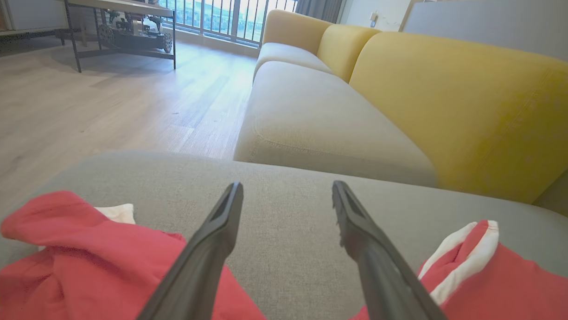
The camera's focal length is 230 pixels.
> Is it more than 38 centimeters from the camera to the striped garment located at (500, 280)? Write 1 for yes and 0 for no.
0
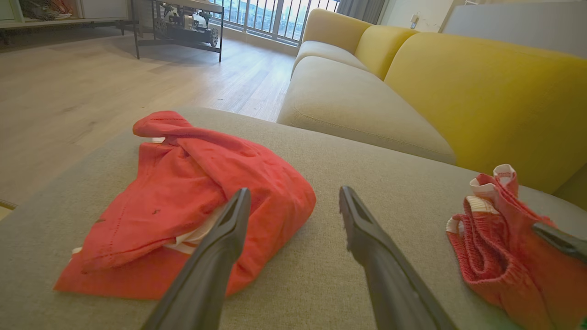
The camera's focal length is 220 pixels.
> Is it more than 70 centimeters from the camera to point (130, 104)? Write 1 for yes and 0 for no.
1
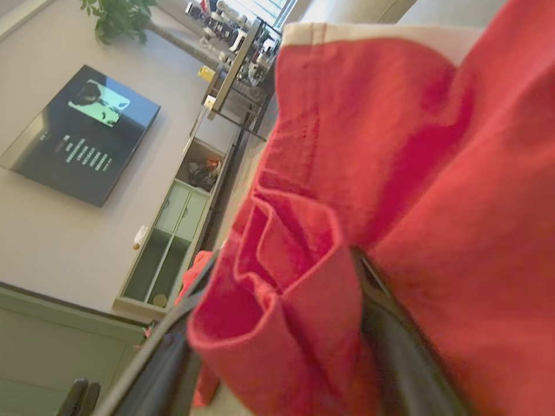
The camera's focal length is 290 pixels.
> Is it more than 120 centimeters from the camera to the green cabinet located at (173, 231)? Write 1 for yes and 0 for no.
1
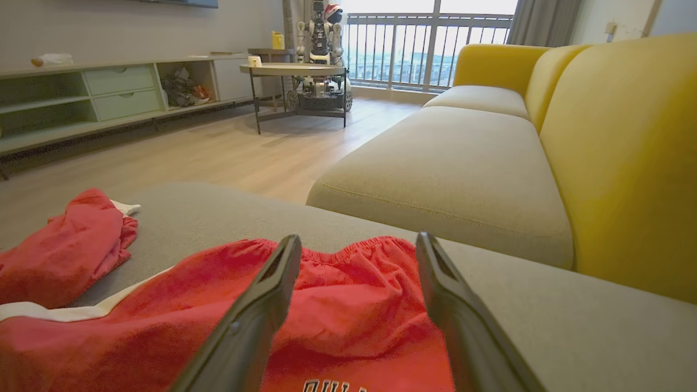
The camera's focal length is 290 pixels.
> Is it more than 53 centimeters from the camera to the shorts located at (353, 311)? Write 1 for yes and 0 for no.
0
